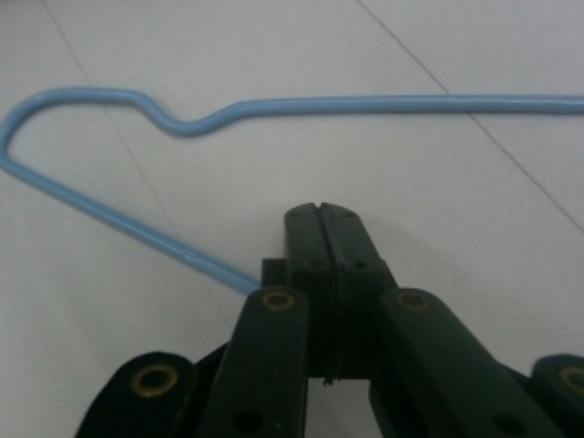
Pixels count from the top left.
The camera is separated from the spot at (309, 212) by ten centimetres.
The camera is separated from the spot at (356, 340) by seven centimetres.
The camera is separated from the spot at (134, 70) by fourteen centimetres.
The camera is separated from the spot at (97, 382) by eleven centimetres.
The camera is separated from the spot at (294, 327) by six centimetres.
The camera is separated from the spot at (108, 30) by fourteen centimetres.
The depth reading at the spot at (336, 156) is twelve centimetres.
